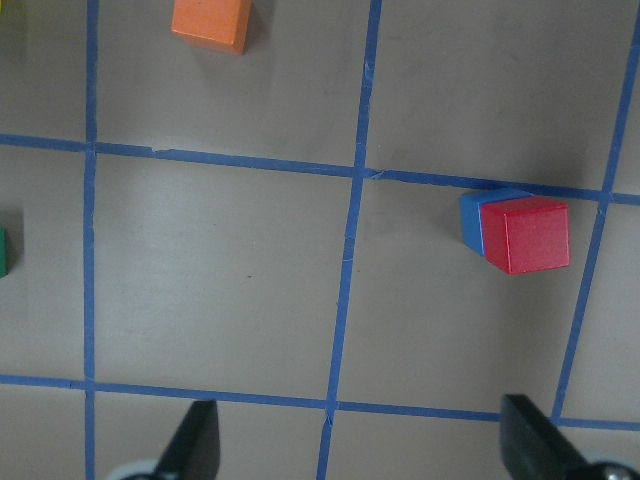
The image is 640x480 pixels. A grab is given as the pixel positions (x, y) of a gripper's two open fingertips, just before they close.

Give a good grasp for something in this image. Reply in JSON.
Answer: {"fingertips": [[514, 185], [520, 277]]}

